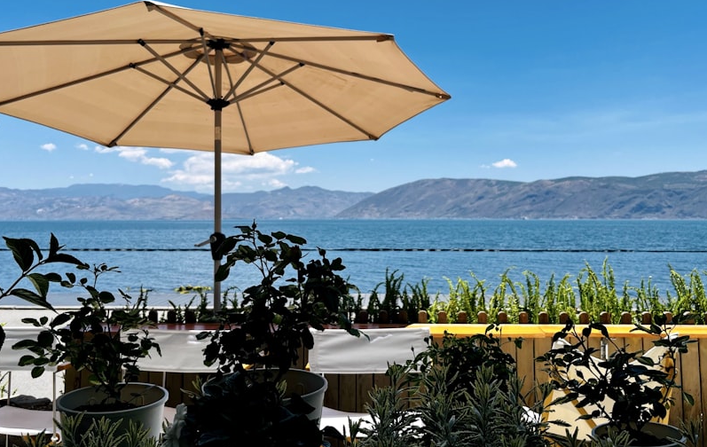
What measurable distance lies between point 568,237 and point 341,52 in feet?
249

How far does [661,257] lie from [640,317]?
162 ft

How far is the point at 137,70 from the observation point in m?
3.92

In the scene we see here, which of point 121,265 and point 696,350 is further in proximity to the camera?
point 121,265

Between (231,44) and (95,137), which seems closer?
(231,44)

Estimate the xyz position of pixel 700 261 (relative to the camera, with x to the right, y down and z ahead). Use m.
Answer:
(27.61, 3.00, 44.14)

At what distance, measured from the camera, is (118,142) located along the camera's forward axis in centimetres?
474

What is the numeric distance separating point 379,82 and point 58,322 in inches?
101

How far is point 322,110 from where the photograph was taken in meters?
4.45

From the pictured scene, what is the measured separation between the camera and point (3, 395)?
4.59m

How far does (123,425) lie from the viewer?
1.69 meters

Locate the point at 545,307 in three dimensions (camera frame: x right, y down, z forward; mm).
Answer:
(1375, 601, 4013)

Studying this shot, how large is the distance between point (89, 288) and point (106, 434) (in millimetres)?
1057

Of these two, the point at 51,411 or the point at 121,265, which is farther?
the point at 121,265

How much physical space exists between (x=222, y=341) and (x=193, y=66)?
10.2ft

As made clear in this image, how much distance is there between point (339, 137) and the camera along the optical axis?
4730 mm

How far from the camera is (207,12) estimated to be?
2.62 metres

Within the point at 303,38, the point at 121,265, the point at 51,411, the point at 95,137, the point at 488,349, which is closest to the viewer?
the point at 488,349

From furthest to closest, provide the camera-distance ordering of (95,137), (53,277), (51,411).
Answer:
(95,137)
(51,411)
(53,277)

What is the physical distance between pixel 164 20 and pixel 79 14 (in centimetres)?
41

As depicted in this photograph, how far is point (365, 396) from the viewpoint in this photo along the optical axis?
3610 mm

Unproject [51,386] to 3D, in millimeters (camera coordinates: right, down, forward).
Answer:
(-2585, 1390, 4911)

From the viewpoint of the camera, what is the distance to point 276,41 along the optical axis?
3044 millimetres
